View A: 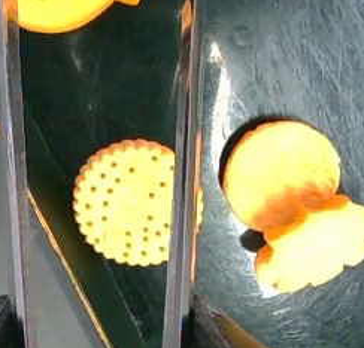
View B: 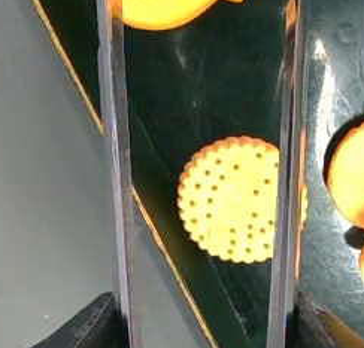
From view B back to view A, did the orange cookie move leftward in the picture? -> yes
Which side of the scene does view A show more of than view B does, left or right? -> right
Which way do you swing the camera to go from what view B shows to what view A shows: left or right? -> right
